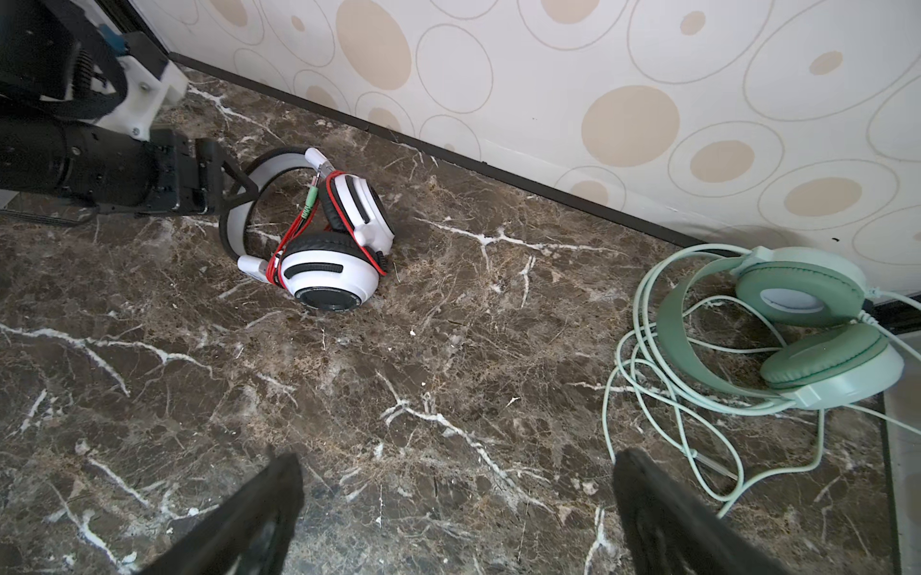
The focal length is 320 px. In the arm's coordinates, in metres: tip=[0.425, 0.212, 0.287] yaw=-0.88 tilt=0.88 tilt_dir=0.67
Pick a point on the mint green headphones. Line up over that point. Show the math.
Mint green headphones: pixel (816, 348)
Where the gripper would land: (451, 443)
Error right in the image ≈ 0.363 m
Error up in the image ≈ 0.079 m
Image right, in the arm's axes = (cos(yaw), sin(yaw)) = (cos(-0.88), sin(-0.88)) = (0.637, -0.771)
Image up, in the arm's axes = (-sin(yaw), cos(yaw)) = (0.771, 0.637)
Move = error right × image right + error up × image up = 0.363 × (0.637, -0.771) + 0.079 × (0.771, 0.637) = (0.292, -0.230) m
Target = tip + move = (0.425, 0.212) + (0.292, -0.230) = (0.717, -0.018) m
Length of the move = √(0.292² + (-0.230)²) = 0.372 m
Lined up before moving (within 0.02 m)? 0.372 ≥ 0.02, so no
